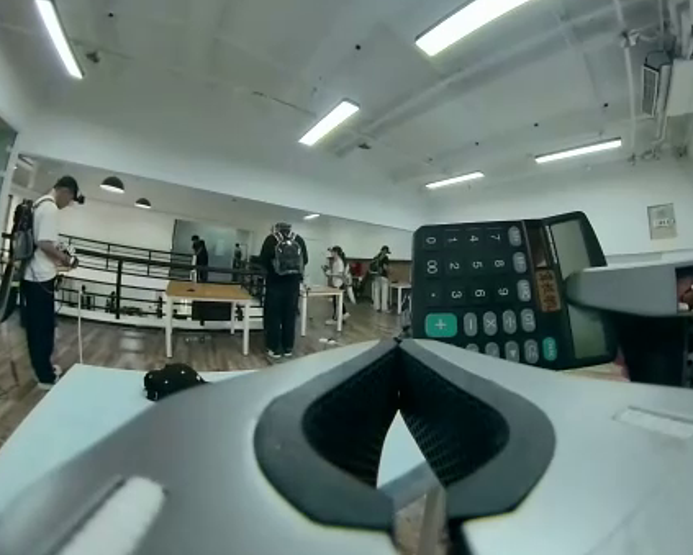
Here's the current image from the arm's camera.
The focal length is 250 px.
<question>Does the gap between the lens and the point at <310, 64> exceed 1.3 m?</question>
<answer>Yes</answer>
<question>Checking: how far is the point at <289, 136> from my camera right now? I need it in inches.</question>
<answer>147.9 in</answer>
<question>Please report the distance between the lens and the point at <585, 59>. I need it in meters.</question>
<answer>1.089 m</answer>
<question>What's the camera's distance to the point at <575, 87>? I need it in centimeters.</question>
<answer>146.4 cm</answer>
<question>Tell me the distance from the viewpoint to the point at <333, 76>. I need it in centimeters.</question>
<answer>238.1 cm</answer>
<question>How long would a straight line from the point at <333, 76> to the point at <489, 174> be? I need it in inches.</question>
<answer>129.9 in</answer>
